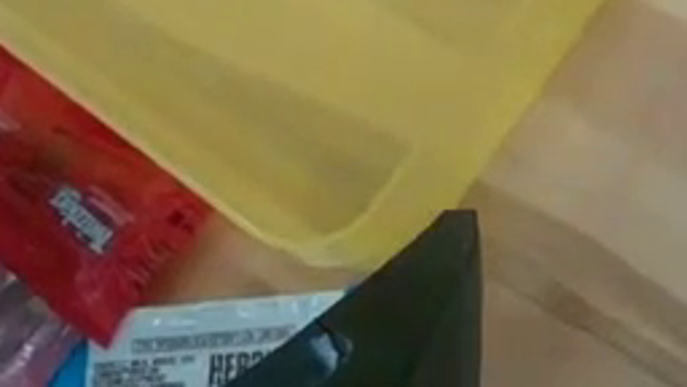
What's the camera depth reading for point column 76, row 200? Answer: Roughly 0.270 m.
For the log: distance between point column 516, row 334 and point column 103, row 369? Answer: Somewhere around 0.110 m.
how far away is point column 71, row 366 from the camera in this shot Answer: Depth: 0.262 m.
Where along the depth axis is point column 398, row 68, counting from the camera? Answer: Estimated at 0.270 m.
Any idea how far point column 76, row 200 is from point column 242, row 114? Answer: Roughly 0.052 m.
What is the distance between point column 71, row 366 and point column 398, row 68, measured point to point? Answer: Around 0.122 m.
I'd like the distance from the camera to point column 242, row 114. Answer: 0.281 m, roughly.
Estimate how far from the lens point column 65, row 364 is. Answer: Roughly 0.263 m.
